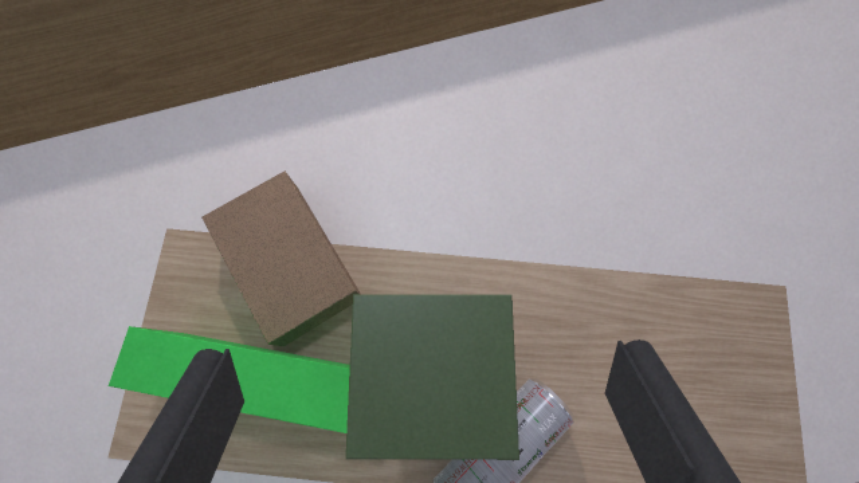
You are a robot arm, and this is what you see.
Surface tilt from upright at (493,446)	90 deg
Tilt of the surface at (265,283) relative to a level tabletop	0 deg
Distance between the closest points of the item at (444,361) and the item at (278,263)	1.8 in
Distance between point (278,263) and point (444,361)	10.6 in
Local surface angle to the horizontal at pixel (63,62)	90 deg
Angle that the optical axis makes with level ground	75 deg
